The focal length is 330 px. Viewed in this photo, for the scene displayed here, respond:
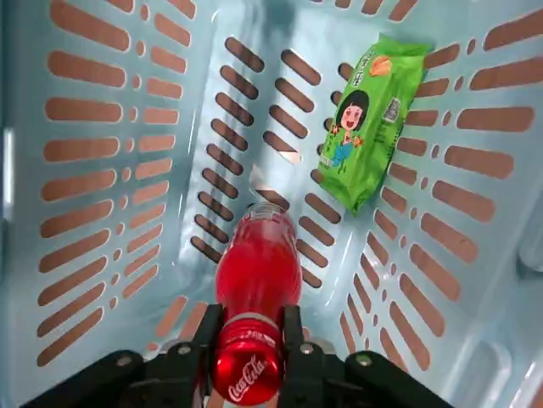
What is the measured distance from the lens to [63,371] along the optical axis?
19.0 centimetres

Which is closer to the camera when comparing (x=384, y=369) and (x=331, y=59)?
(x=384, y=369)

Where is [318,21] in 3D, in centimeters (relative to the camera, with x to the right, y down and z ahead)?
(3.5, -14.1, 25.2)

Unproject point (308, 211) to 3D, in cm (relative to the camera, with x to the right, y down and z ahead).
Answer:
(3.1, 0.5, 29.1)

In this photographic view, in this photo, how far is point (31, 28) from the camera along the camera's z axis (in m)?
0.125

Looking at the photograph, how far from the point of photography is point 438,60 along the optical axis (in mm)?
204

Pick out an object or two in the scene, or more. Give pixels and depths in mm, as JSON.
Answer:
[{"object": "red cola bottle", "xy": [256, 275], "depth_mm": 159}, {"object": "green snack", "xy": [369, 119], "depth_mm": 224}]

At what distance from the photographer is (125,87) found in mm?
187

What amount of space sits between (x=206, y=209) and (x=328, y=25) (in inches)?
7.19

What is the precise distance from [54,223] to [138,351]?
12.0 centimetres

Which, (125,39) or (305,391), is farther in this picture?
(125,39)

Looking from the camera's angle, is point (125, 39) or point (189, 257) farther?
point (189, 257)

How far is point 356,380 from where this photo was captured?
9.7cm

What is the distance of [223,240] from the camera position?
12.06 inches

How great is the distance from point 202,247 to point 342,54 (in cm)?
20.7

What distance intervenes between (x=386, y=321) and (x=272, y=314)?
0.099 m

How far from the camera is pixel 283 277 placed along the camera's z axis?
0.543 feet

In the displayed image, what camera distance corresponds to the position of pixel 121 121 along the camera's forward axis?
7.53 inches
